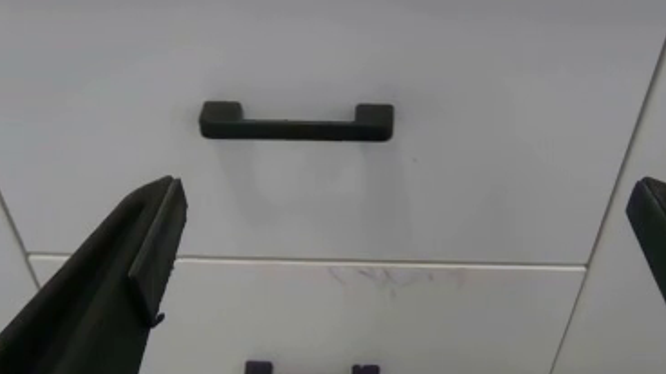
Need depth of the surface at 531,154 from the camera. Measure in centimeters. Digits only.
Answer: 33.0
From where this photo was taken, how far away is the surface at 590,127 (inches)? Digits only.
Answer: 12.5
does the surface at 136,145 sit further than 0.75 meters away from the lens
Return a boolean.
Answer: False
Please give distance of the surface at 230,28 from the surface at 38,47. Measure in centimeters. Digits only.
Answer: 9.8
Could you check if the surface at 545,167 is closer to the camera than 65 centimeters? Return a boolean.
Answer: True
